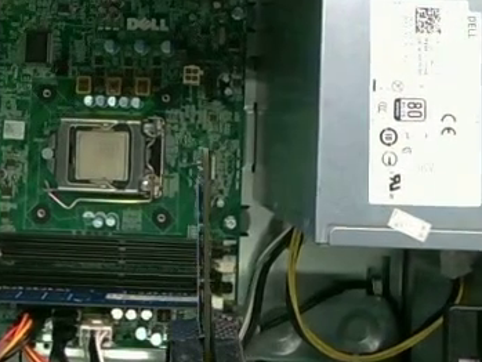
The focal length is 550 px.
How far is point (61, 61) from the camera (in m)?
0.343
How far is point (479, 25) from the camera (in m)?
0.205
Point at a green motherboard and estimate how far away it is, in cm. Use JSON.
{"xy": [79, 101], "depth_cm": 34.5}
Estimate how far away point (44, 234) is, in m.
0.336
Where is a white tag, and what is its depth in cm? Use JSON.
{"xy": [426, 42], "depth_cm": 20.5}
